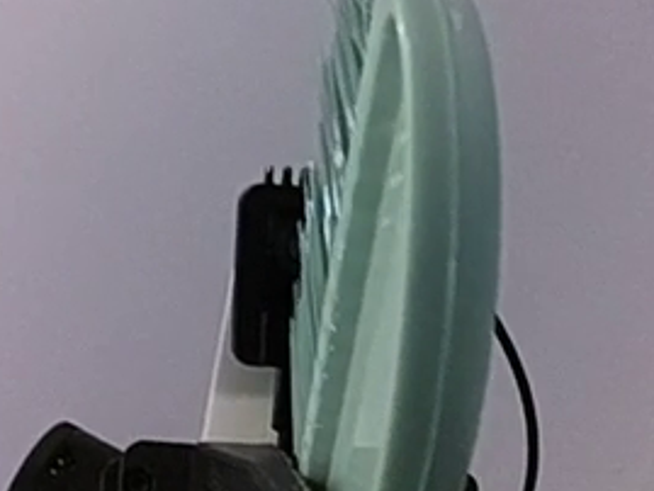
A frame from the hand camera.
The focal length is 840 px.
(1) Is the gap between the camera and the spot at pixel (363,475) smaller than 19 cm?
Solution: yes
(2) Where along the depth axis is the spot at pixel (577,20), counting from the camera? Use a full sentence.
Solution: In camera coordinates, the spot at pixel (577,20) has a depth of 73.2 cm.
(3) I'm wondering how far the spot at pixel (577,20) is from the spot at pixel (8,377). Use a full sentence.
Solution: The real-world distance between the spot at pixel (8,377) and the spot at pixel (577,20) is approximately 60.8 cm.
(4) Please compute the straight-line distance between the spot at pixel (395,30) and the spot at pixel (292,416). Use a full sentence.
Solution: A string stretched from the spot at pixel (395,30) to the spot at pixel (292,416) would measure 12.2 cm.
